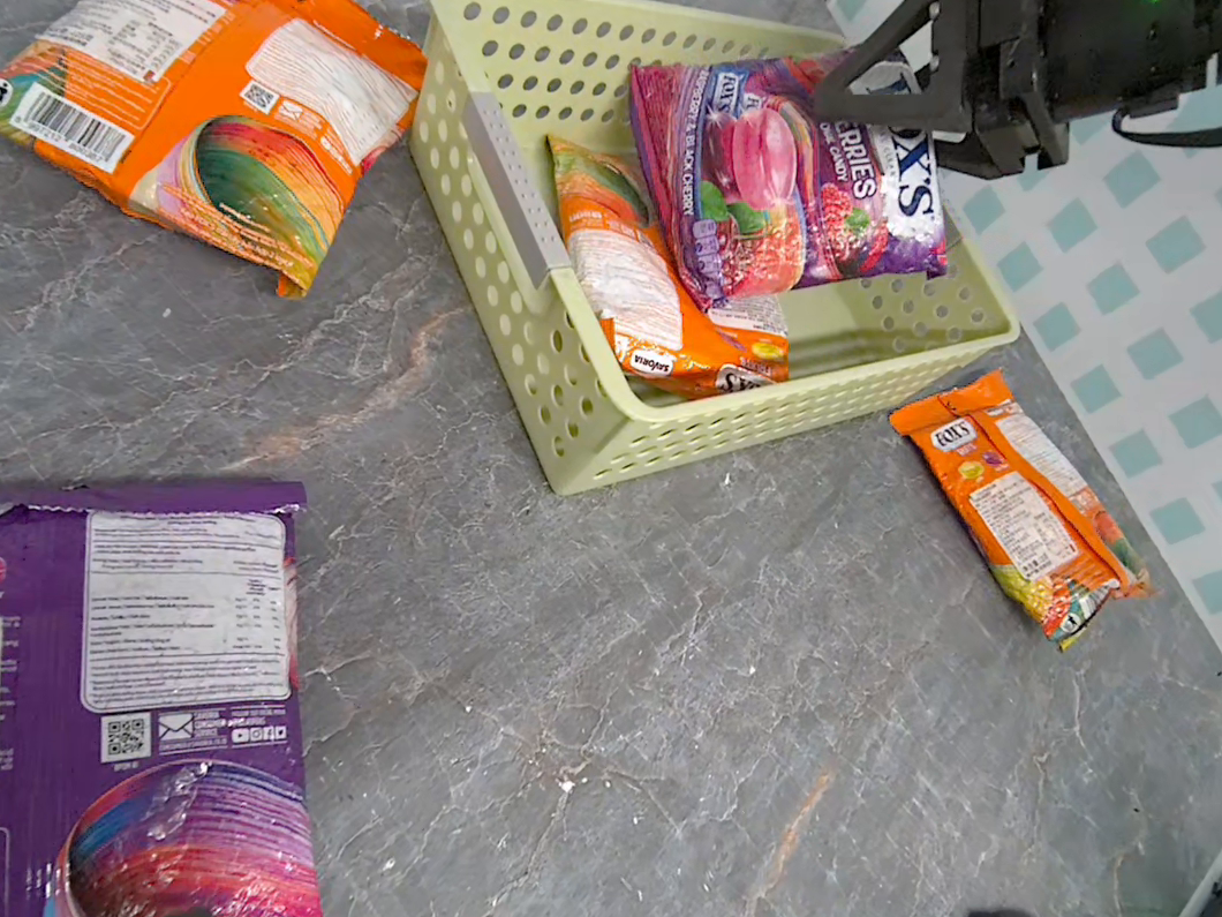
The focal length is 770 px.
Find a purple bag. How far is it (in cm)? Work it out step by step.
Location: (791, 203)
Edge pixels: (649, 189), (930, 150)
Size in the image = sqrt((930 - 649)^2 + (189 - 150)^2) = 284 px
Actual size ≈ 13.8 cm
Distance = focal length * actual size / size in the image = 770 * 13.8 / 284 = 37.4 cm
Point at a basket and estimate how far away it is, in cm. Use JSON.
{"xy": [530, 49], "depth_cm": 37.5}
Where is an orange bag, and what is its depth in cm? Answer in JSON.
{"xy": [215, 88], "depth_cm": 31.3}
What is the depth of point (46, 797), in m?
0.205
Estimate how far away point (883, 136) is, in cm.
38.1
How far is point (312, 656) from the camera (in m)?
0.277
